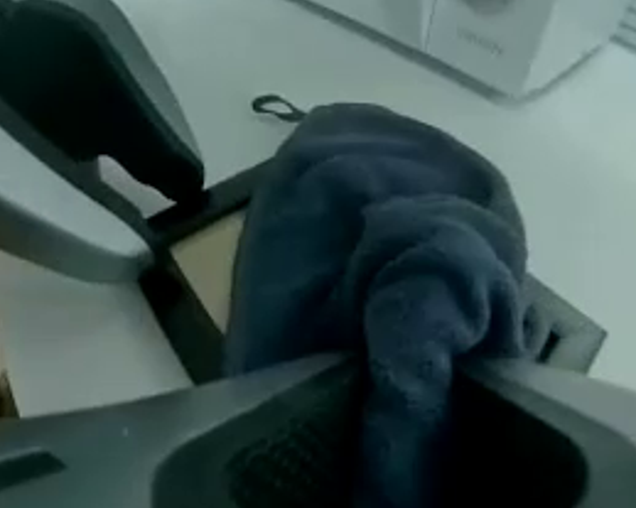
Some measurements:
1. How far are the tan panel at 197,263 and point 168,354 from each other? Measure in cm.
3.4 centimeters.
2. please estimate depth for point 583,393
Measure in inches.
2.8 inches.
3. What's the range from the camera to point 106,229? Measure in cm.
10.9 centimeters.
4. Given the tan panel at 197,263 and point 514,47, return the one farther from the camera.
Point 514,47.
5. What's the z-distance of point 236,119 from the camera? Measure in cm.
21.0 centimeters.
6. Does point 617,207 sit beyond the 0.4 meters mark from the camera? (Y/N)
N.
